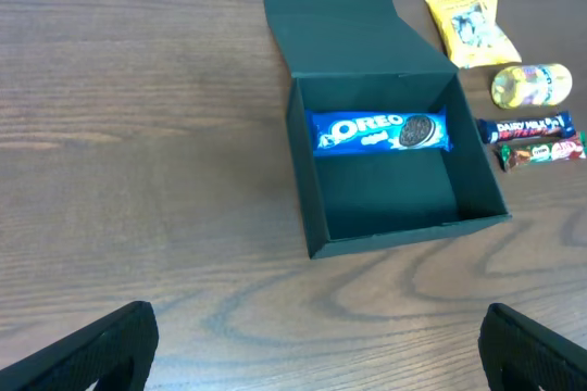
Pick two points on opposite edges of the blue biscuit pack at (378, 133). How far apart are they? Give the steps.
Actual span ≈ 4.5 cm
Opposite edges: (378, 112), (379, 151)
Apparent span = √((379 − 378)² + (151 − 112)²) = 39 px
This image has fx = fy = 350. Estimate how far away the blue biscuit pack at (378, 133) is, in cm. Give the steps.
Depth = focal length × actual span ÷ apparent span = 350 × 4.5 ÷ 39 = 40.4 cm
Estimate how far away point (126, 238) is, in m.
0.361
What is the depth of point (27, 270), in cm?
33.6
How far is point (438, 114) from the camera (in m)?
0.439
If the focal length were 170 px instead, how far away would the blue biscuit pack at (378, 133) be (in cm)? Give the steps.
Depth = focal length × actual span ÷ apparent span = 170 × 4.5 ÷ 39 = 19.6 cm
